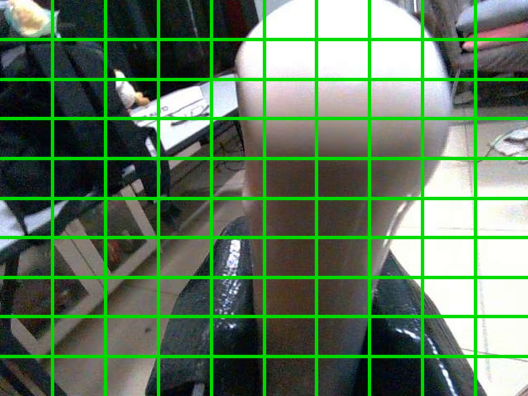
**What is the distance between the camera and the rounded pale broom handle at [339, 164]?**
57mm.

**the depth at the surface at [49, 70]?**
505mm.

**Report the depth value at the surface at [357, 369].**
60mm.

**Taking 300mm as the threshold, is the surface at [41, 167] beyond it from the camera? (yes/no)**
Yes.

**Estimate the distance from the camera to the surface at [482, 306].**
902mm.

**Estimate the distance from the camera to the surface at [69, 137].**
569mm.

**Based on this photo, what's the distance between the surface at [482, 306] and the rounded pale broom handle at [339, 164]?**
1062mm.

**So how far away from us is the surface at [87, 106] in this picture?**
535mm.

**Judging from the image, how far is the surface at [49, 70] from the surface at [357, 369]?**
606mm.

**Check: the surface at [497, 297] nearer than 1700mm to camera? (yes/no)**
Yes.

